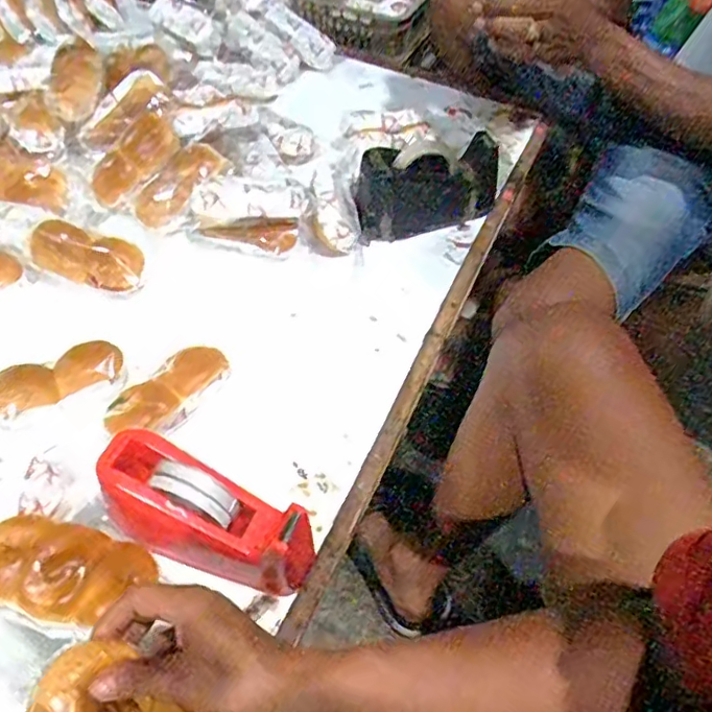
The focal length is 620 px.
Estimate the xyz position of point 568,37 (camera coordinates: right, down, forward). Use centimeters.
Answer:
(26.7, -40.1, 77.8)

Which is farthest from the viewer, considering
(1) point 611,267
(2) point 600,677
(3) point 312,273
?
(3) point 312,273

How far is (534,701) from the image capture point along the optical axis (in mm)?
386

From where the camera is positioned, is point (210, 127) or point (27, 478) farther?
point (210, 127)

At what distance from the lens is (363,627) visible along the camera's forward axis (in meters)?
0.832

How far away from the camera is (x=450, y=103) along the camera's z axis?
3.831ft

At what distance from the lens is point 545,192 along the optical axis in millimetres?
1013

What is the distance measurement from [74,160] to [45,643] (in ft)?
2.235

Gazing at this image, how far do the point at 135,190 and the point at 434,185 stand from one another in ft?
1.383

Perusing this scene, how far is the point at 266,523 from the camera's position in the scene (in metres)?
0.576

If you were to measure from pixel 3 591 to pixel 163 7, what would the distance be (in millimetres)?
1052

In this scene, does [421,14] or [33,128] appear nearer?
[33,128]

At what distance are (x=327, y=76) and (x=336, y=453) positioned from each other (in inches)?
33.78

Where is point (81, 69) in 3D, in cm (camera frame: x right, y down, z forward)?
(-41.5, -43.4, 93.8)

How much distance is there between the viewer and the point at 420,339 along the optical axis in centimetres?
78.5

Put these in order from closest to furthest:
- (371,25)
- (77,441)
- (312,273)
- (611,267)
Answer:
1. (77,441)
2. (611,267)
3. (312,273)
4. (371,25)

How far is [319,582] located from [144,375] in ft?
1.067

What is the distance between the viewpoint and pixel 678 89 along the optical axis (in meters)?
0.745

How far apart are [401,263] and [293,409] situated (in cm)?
27.4

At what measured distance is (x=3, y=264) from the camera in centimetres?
79.8

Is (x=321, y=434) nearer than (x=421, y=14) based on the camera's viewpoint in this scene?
Yes

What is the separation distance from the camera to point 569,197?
0.946 meters

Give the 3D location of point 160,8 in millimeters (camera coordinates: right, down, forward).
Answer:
(-365, -648, 1156)
